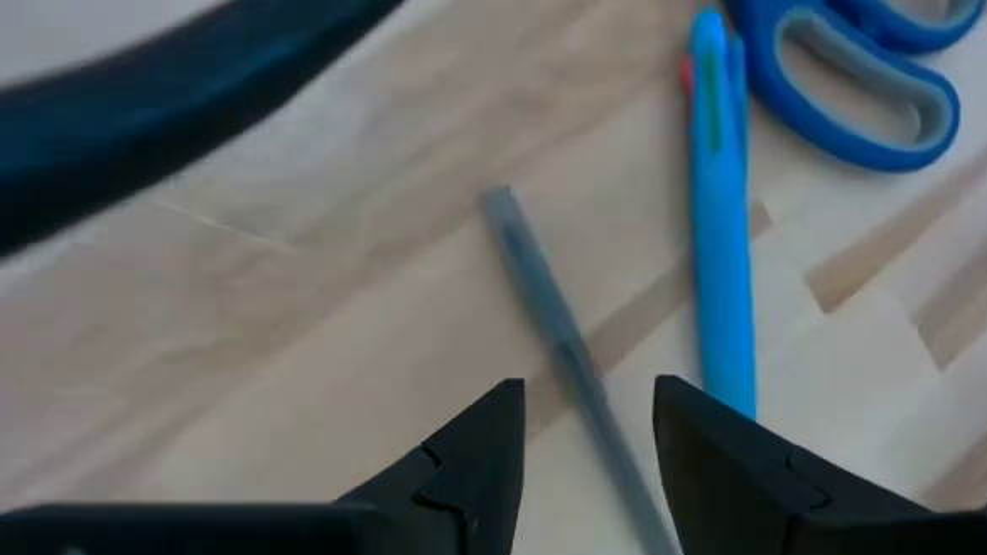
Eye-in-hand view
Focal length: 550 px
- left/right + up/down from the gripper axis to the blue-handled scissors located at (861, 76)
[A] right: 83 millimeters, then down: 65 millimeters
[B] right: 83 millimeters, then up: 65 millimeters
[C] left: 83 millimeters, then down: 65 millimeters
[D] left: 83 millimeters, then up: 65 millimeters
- [B] right: 83 millimeters, then up: 65 millimeters
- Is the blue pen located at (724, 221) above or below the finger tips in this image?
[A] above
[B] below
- [A] above
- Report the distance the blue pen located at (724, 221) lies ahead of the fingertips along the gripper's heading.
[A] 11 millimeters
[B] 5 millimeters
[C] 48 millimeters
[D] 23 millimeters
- [C] 48 millimeters
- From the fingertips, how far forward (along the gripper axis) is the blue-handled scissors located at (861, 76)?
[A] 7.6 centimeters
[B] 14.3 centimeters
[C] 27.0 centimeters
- [A] 7.6 centimeters
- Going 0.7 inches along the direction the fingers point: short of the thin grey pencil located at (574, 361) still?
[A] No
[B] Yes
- [B] Yes
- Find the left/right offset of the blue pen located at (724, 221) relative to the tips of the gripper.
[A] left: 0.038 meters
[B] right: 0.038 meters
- [B] right: 0.038 meters
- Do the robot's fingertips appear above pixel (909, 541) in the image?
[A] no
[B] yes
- [B] yes
